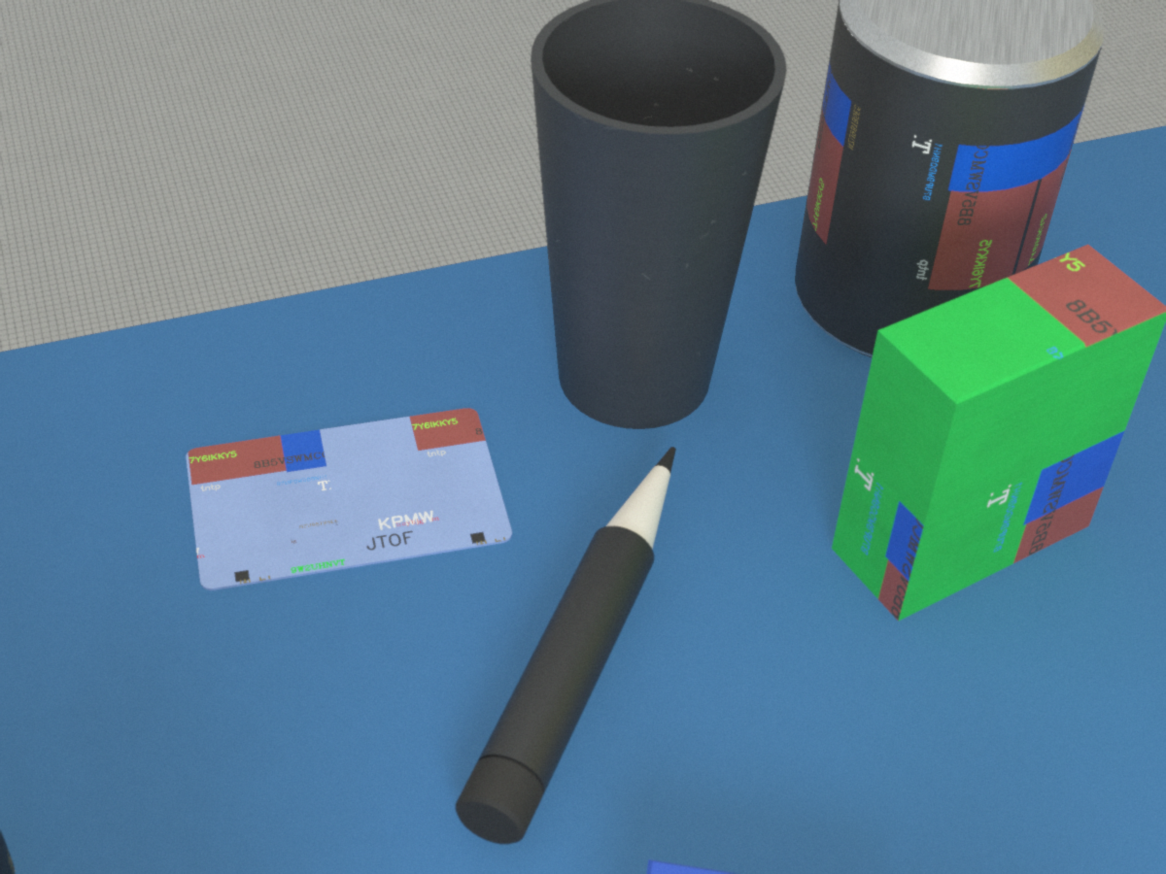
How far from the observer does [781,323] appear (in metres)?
0.54

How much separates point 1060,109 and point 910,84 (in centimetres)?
4.3

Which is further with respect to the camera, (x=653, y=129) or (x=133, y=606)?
(x=133, y=606)

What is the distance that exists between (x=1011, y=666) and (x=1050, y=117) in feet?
0.49

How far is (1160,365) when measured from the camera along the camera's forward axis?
527 mm

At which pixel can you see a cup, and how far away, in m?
[648, 192], 0.427 m

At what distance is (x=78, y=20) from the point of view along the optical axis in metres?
2.09

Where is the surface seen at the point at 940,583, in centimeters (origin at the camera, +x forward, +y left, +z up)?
(44.9, -9.6, -3.9)

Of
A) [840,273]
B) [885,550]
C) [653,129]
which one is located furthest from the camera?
[840,273]

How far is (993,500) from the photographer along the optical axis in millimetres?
435

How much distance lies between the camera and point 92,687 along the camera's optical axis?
0.43 metres

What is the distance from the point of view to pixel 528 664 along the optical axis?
0.42 metres

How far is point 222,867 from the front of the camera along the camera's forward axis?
392mm

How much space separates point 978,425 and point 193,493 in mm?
218

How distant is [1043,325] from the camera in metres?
0.41

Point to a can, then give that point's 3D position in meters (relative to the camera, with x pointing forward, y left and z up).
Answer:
(938,152), at (0.462, -0.098, 0.079)

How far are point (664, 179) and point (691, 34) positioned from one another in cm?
6.0

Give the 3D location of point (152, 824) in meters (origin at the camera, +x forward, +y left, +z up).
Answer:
(0.400, 0.103, -0.093)

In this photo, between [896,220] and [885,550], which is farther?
[896,220]
